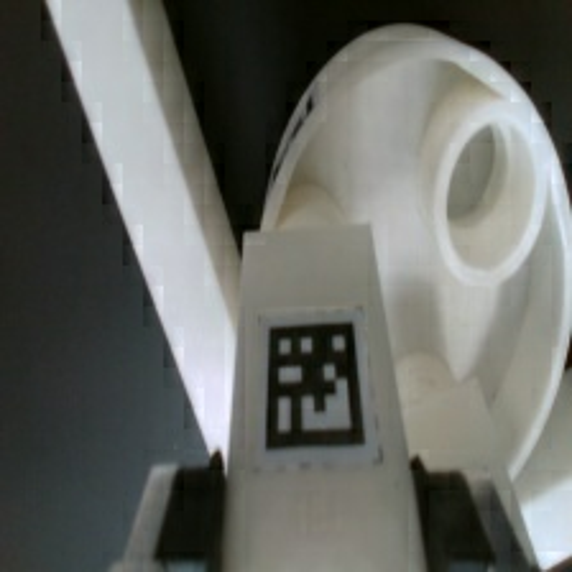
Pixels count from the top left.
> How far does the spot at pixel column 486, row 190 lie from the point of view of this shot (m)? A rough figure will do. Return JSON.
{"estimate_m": 0.14}
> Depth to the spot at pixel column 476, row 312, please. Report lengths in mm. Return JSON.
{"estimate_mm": 152}
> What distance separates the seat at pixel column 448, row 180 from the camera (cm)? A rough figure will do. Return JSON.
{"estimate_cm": 12}
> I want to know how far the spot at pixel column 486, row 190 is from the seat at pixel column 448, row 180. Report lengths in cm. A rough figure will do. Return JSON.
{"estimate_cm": 3}
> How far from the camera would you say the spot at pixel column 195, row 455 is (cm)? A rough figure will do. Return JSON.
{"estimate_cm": 18}
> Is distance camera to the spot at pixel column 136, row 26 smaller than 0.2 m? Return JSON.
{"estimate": true}
